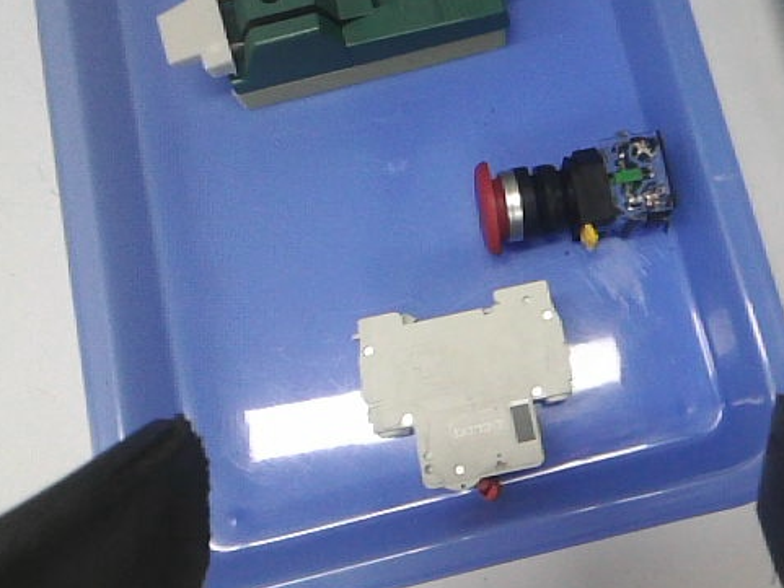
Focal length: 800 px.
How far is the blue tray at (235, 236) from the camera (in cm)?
31.3
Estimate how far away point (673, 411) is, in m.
0.324
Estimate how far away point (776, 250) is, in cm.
33.8
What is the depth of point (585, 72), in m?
0.353
